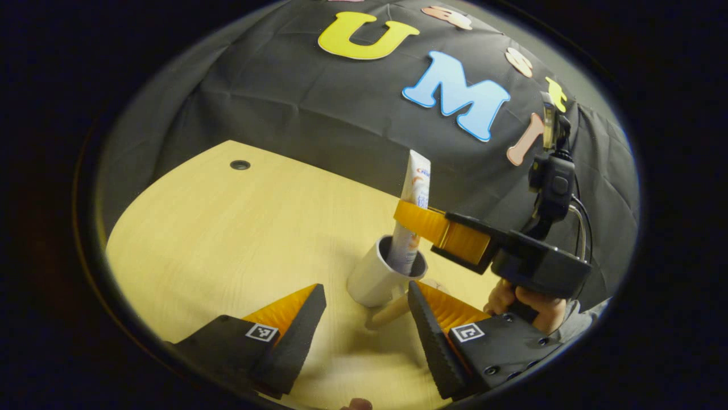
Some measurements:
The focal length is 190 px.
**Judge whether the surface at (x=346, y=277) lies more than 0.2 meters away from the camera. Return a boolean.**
true

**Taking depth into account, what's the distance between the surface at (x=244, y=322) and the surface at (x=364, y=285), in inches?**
Somewhere around 8.1 inches.

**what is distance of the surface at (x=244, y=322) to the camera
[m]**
Roughly 0.063 meters.

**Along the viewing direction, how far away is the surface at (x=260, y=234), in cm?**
Close to 28.7 centimeters.

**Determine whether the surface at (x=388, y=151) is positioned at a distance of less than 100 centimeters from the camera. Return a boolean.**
true

